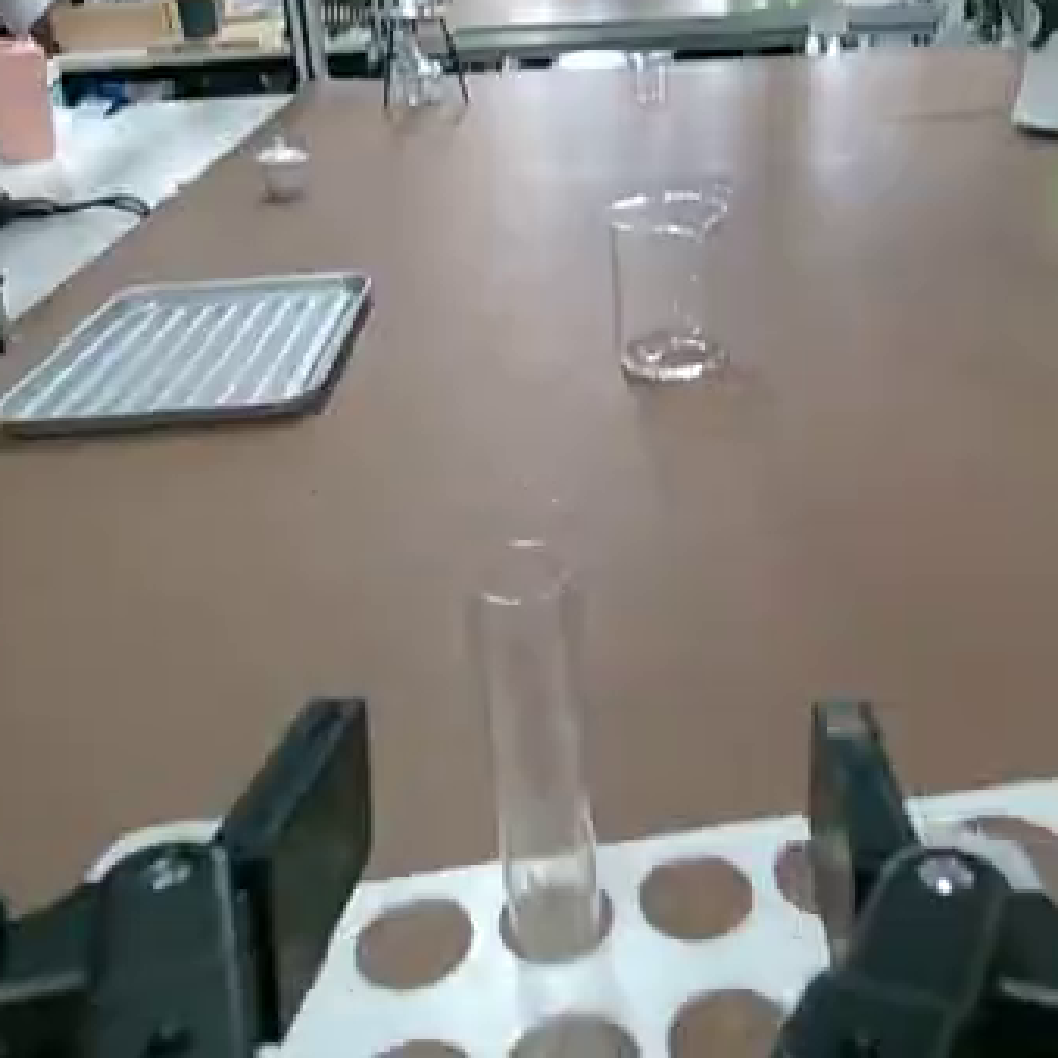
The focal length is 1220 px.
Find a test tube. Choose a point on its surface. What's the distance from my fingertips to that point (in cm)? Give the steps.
Where the fingertips would meet: at (594, 750), depth ≈ 15.6 cm
Test tube: at (522, 613), depth ≈ 20.5 cm
Forward = object depth − fingertip depth = 20.5 − 15.6 = 4.9 cm
Right of the fingertips ≈ -1.5 cm
Down from the fingertips ≈ -0.7 cm
Total distance = √(forward² + right² + down²) = √(4.9² + (-1.5)² + (-0.7)²) = 5.2 cm
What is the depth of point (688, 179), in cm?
121.7
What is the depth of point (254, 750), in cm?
43.8
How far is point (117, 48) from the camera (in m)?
2.686
